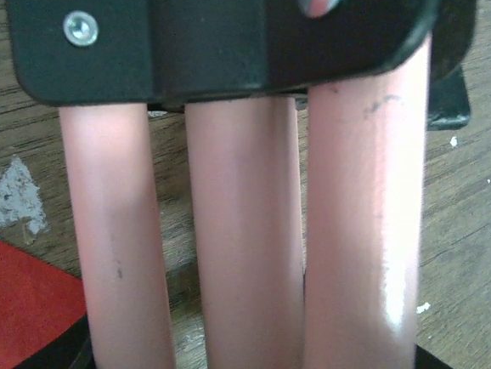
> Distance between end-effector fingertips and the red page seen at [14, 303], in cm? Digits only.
5.5
